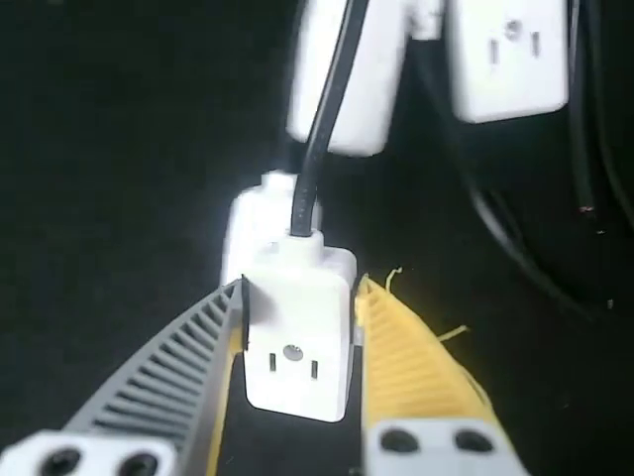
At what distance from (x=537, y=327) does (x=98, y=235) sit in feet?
0.582

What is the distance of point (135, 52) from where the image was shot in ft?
0.526

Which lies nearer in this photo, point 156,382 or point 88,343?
point 156,382

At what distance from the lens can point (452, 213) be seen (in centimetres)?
16.6

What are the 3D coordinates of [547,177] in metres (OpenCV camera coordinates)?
(0.085, -0.019, 0.159)

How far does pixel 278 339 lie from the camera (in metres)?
0.133

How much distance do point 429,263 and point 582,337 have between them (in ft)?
0.219

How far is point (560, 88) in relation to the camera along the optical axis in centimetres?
13.2

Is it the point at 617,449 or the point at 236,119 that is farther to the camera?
the point at 617,449

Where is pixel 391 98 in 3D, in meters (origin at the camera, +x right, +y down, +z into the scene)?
(0.026, -0.040, 0.136)

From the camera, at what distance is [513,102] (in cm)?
13.4

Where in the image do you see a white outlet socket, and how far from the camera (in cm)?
[295, 346], 13.2 cm

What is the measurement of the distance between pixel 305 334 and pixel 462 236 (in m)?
0.075

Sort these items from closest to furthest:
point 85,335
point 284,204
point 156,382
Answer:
point 156,382
point 284,204
point 85,335

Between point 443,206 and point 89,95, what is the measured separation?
0.448 feet

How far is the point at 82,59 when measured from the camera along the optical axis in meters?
0.163

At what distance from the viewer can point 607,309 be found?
0.171 meters

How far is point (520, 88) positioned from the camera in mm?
133
